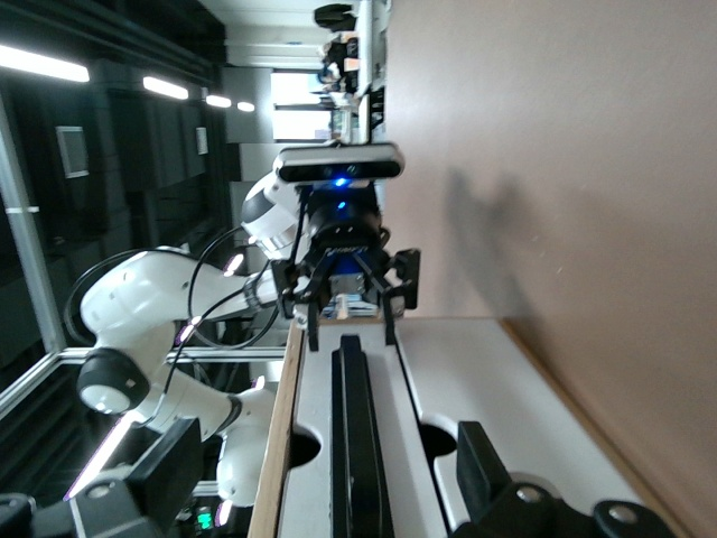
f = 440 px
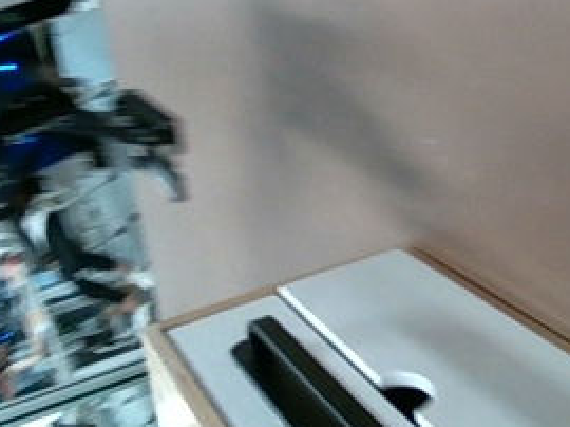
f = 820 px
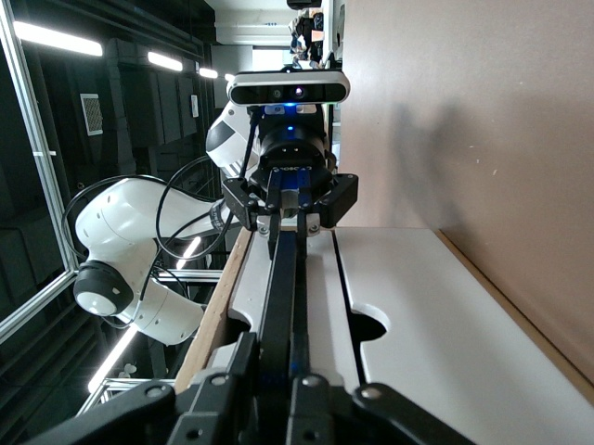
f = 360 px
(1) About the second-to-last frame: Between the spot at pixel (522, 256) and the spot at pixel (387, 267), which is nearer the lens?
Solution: the spot at pixel (522, 256)
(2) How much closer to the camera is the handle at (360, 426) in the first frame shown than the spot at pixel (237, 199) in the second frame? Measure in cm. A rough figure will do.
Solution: 79 centimetres
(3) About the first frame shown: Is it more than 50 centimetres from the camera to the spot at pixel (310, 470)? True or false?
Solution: false
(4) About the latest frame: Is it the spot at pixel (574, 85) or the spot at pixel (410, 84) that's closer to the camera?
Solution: the spot at pixel (574, 85)
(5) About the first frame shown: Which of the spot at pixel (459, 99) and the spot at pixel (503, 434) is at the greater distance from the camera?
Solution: the spot at pixel (459, 99)
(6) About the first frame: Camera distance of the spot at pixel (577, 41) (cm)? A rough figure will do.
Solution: 29 centimetres
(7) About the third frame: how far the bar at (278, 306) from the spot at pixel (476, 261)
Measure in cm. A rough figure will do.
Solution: 19 centimetres
